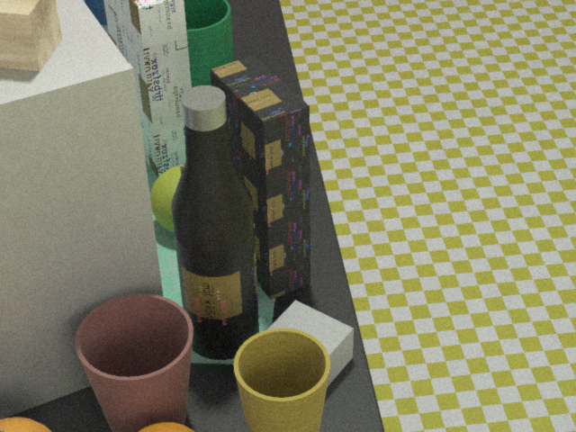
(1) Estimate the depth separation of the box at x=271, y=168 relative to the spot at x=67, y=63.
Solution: Depth difference is 12.6cm.
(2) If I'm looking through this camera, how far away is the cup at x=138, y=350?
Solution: Roughly 80.1cm from the viewpoint.
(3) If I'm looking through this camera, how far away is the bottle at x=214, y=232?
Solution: Depth: 75.6cm.
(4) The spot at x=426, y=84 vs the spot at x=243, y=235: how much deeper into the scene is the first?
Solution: The spot at x=426, y=84 is 164.5cm farther back.
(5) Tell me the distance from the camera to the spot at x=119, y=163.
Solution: I'd estimate 71.1cm.
